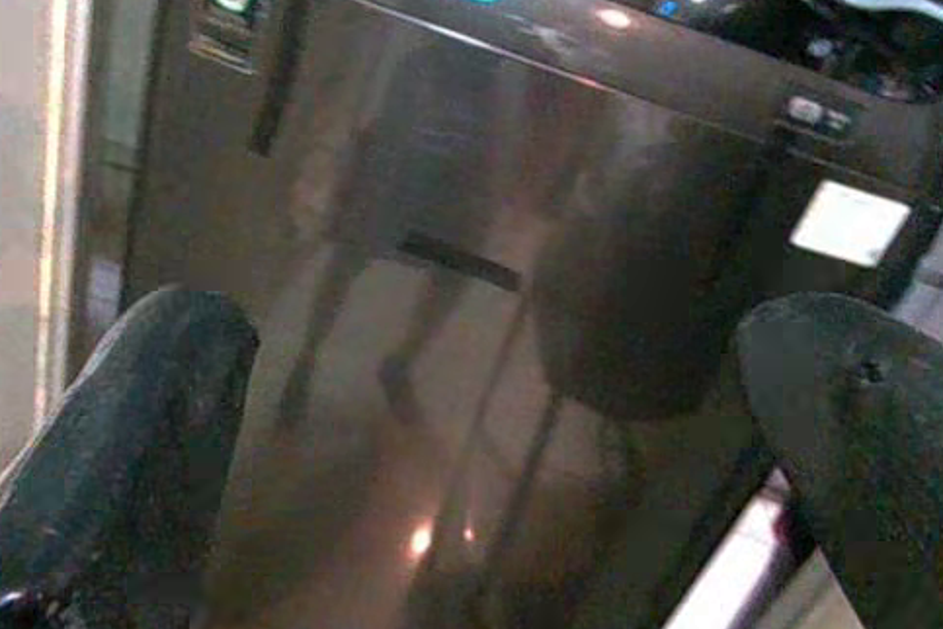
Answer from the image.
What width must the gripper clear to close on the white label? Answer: My estimate is 6 cm.
